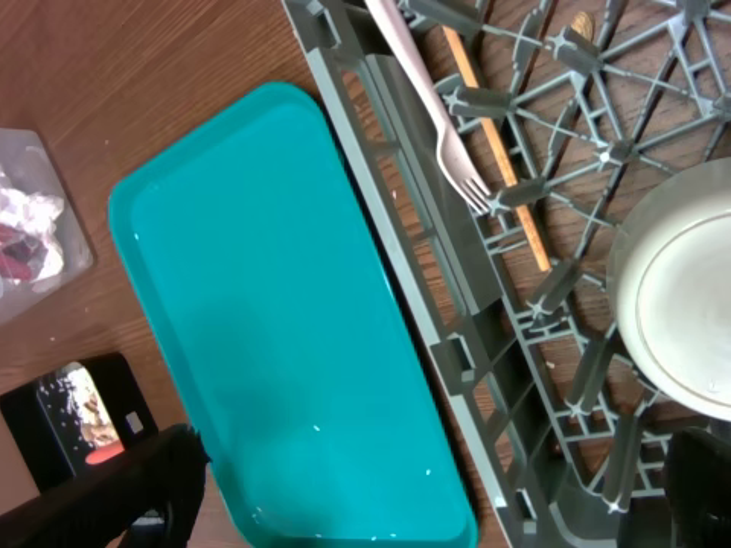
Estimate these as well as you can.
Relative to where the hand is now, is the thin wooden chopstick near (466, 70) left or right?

right

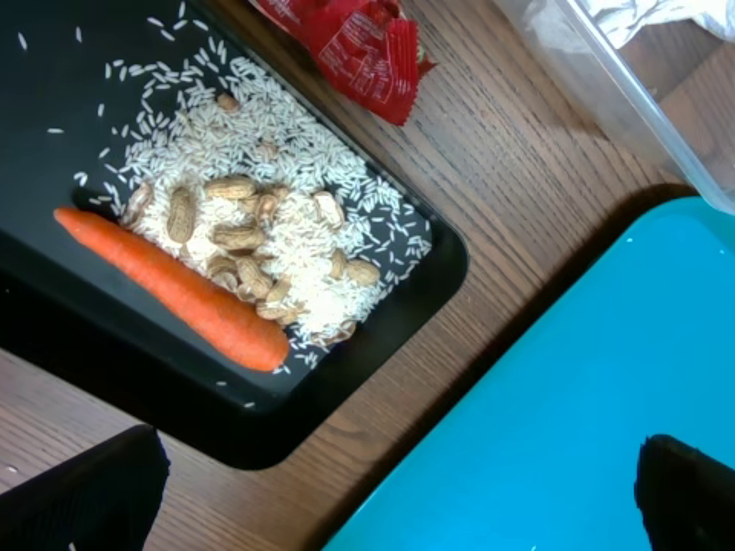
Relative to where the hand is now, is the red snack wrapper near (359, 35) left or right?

left

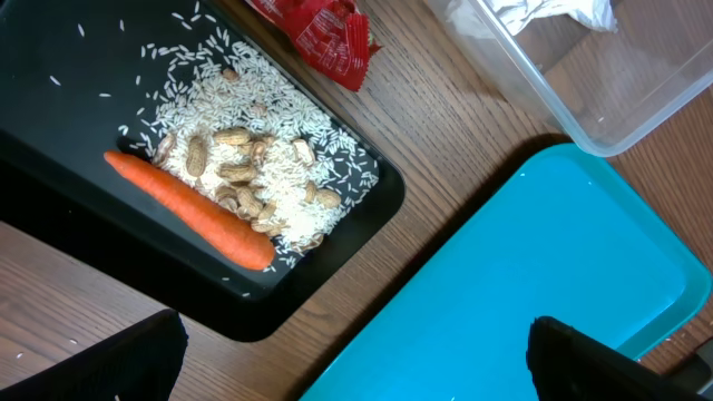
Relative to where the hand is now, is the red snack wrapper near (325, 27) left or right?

left

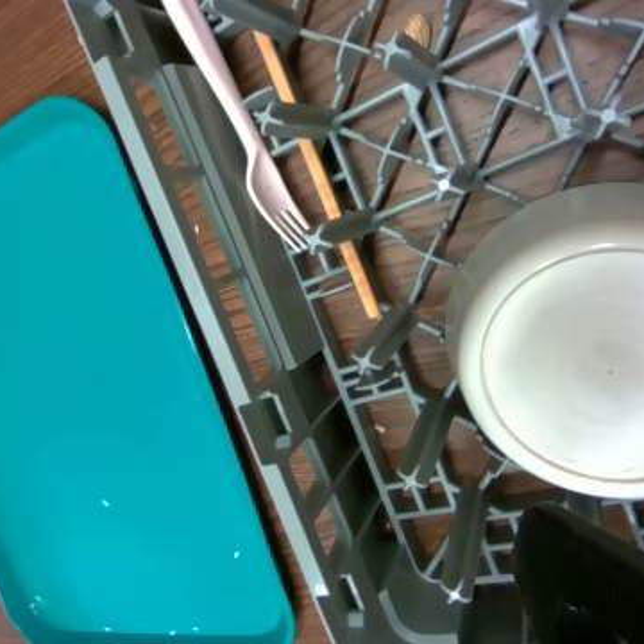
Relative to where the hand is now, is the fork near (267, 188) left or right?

right

